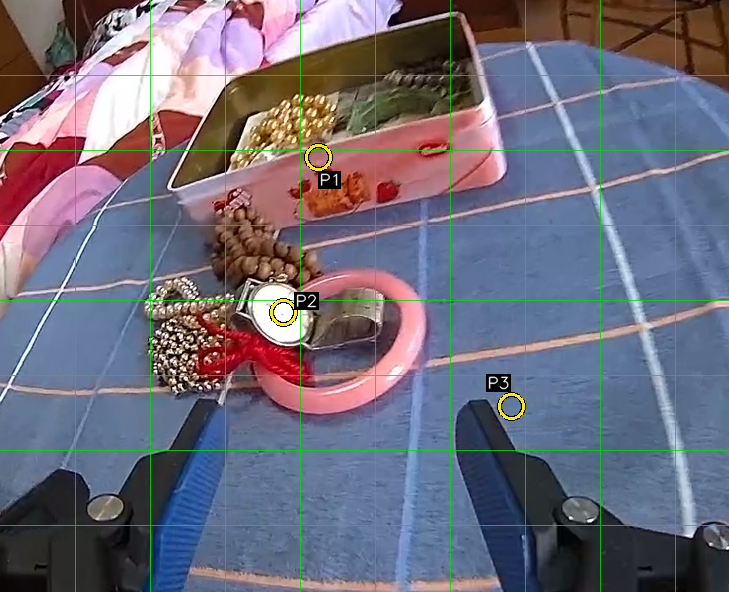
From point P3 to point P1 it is 0.161 meters.
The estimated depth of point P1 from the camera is 0.259 meters.
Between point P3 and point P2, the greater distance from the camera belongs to point P2.
